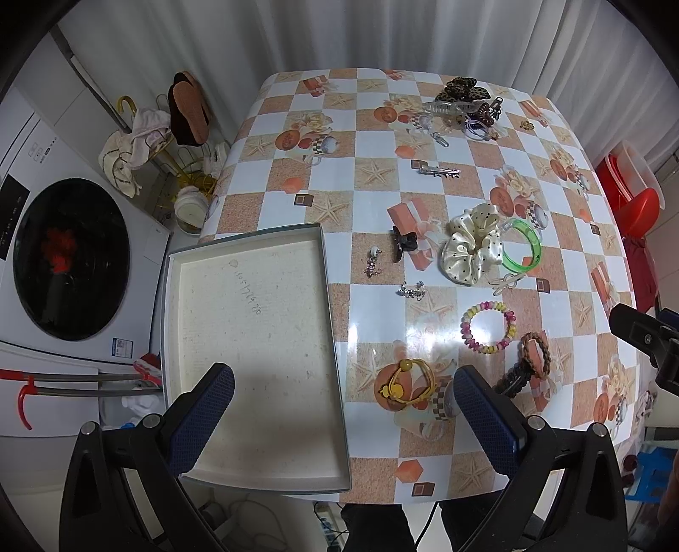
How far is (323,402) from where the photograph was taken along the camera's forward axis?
0.263 metres

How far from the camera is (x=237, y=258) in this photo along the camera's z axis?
0.312 m

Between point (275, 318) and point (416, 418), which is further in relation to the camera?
point (275, 318)

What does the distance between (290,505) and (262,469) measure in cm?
70.9

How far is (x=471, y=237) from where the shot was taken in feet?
0.925

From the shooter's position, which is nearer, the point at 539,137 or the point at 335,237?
the point at 335,237

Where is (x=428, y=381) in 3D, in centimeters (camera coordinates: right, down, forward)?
(9.4, 10.0, 26.4)

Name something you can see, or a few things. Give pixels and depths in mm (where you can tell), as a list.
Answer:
- washing machine [64,263]
- cream scrunchie [471,248]: 281 mm
- shallow white tray [255,476]: 238 mm

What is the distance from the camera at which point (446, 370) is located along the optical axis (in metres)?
0.266

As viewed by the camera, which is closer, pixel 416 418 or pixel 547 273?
pixel 416 418

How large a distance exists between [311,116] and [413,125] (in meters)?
0.178

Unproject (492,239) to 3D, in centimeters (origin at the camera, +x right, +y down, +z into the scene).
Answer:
(17.2, -5.8, 26.2)

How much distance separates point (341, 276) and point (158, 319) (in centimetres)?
97.0

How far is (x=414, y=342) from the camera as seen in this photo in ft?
0.911

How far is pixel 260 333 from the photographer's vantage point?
0.936 feet

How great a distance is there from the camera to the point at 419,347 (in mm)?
275

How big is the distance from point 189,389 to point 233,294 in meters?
0.138

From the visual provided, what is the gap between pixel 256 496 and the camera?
69.3 cm
